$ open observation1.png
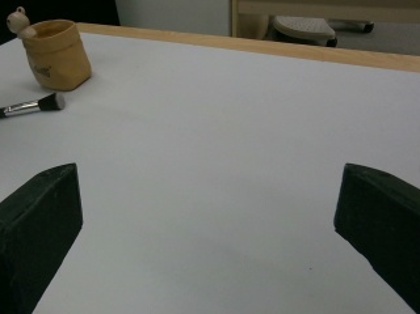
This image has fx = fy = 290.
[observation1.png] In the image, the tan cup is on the left.
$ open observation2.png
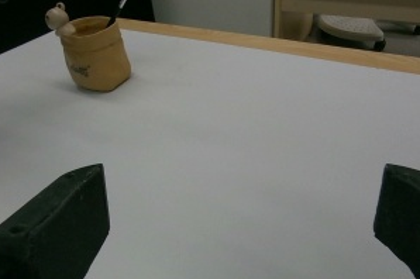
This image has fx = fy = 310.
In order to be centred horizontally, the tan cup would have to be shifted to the right.
